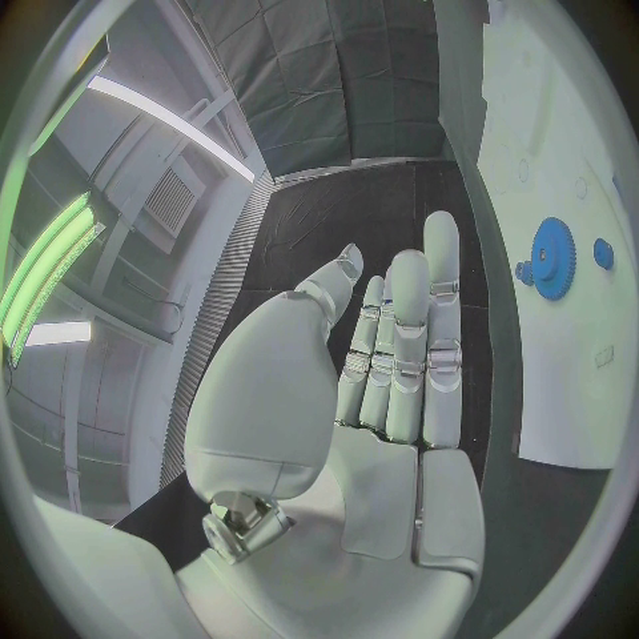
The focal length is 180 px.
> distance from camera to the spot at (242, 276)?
Roughly 1128 mm.
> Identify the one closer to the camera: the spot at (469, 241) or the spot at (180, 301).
Pretty sure it's the spot at (469, 241).
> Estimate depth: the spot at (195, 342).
Its depth is about 1128 mm.
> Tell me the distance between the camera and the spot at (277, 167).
I'd estimate 1193 mm.
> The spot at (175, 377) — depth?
Approximately 1096 mm.
